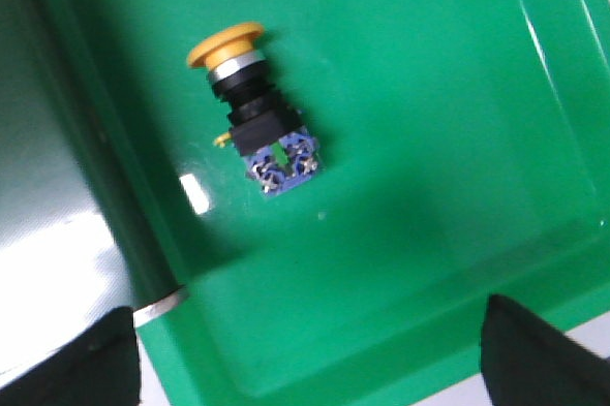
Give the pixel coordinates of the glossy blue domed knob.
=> There isn't a glossy blue domed knob in this view.
Does this frame include the button?
=> Yes.
